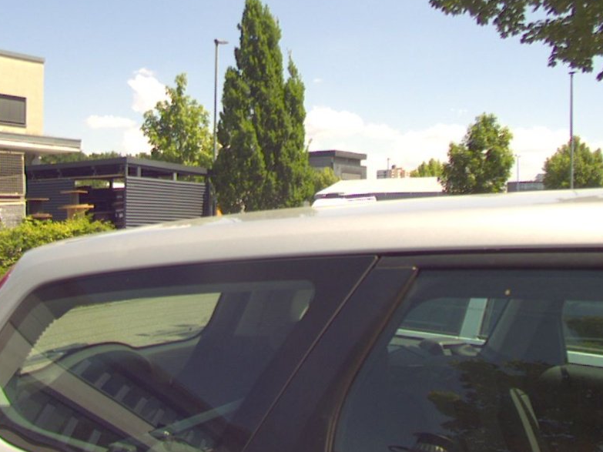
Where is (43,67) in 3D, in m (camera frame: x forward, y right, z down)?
(33.73, -11.81, -7.10)

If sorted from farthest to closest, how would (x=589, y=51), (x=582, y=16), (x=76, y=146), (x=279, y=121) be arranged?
(x=76, y=146), (x=279, y=121), (x=589, y=51), (x=582, y=16)

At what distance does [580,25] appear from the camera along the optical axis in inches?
425

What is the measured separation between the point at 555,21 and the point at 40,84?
2743 cm

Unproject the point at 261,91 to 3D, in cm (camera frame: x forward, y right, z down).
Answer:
(2697, -148, -458)

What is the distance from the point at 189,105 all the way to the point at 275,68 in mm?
9245

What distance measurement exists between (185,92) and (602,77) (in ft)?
82.5

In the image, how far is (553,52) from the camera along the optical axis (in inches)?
421

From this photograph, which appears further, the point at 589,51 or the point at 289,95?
the point at 289,95

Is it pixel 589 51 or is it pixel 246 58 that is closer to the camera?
pixel 589 51

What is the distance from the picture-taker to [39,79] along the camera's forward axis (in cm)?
3357

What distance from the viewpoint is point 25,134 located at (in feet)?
108

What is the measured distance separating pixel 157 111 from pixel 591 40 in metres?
26.4

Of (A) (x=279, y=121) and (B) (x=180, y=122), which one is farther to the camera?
(B) (x=180, y=122)

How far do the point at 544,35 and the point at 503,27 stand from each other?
542 millimetres

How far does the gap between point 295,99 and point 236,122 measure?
2.15 m

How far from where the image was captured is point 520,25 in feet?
36.8

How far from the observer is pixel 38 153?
3143 centimetres

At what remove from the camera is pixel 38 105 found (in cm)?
3351

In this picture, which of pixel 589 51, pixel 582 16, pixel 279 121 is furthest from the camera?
pixel 279 121

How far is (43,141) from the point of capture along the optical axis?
99.2 feet

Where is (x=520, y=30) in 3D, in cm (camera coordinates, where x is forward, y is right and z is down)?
(1126, 291, -261)

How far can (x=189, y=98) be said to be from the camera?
1379 inches
